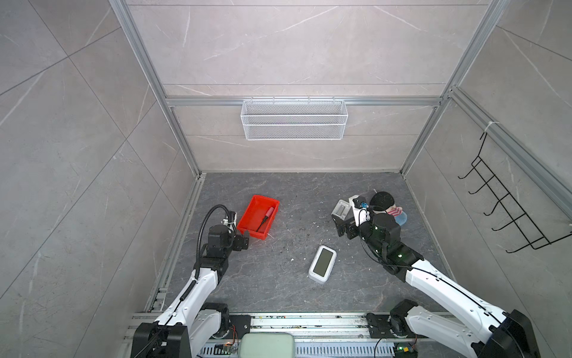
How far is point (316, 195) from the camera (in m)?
1.13
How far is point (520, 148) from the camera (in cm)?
63.2
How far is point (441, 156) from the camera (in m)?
0.97
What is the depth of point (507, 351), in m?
0.38
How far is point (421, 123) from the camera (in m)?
1.05
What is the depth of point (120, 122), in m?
0.71
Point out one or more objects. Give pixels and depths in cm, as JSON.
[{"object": "plush doll black hat", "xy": [381, 200], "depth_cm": 100.0}, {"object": "white wire mesh basket", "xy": [259, 123], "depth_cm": 95.9}, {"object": "pale green box", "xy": [252, 344], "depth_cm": 69.6}, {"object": "black wire hook rack", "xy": [535, 239], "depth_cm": 59.3}]
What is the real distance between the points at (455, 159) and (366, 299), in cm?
68.7
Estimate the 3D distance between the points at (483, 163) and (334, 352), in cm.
82.4
